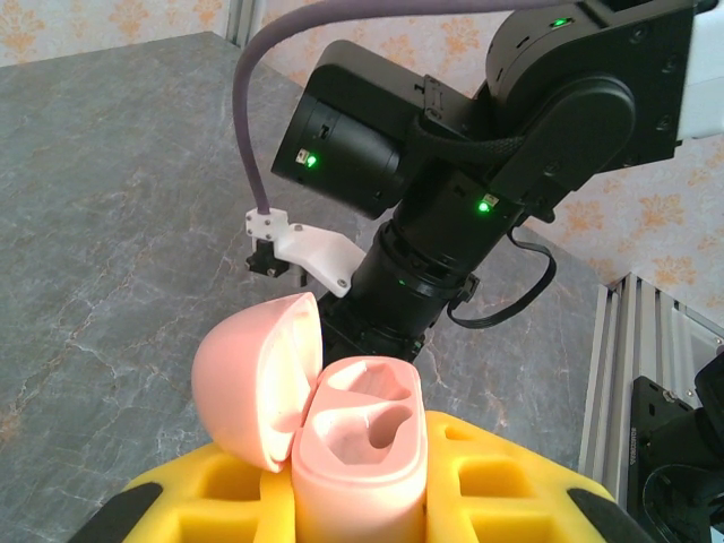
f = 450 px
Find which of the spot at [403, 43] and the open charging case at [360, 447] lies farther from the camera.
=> the spot at [403, 43]
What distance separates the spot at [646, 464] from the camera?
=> 40.4 cm
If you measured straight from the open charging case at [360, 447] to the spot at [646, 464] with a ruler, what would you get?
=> 44.8 cm
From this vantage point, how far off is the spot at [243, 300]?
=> 38.0 cm
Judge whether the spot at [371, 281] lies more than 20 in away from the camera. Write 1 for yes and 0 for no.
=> 0
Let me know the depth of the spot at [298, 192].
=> 50.6 cm
